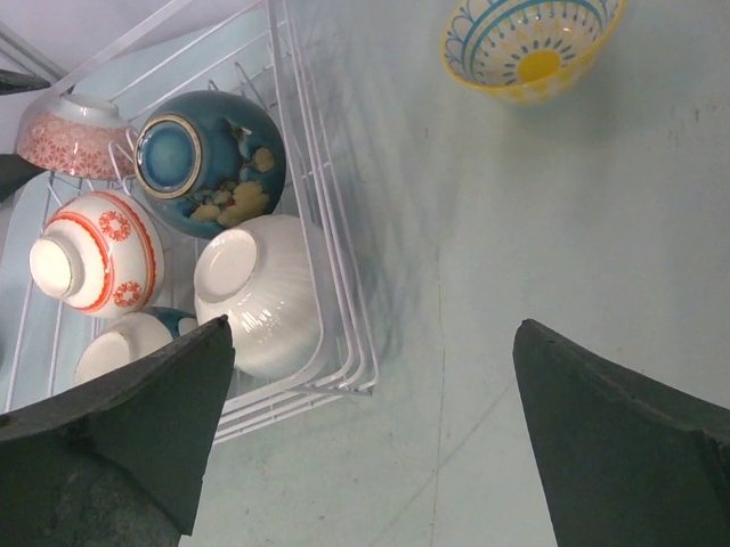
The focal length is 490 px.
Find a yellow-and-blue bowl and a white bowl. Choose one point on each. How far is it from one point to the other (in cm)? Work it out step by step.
Yellow-and-blue bowl: pixel (519, 45), depth ≈ 38.4 cm
White bowl: pixel (96, 251), depth ≈ 38.4 cm
Difference across the image ≈ 37.0 cm
Depth difference = 38.4 - 38.4 = 0.0 cm
Straight-line distance = sqrt(difference across the image^2 + depth difference^2) = sqrt(37.0^2 + 0.0^2) = 37.0 cm
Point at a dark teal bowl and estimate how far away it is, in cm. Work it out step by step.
Position in the image: (210, 150)
Edge pixels: (143, 188), (280, 131)
Size in pixels = sqrt((280 - 143)^2 + (188 - 131)^2) = 148 px
True size ≈ 11.5 cm
Depth = focal length * true size / size in pixels = 490 * 11.5 / 148 = 38.1 cm
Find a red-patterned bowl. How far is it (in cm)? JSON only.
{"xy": [69, 133], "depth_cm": 45.1}
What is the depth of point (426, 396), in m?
0.320
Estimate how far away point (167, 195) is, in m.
0.362
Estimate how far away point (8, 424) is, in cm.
7.3
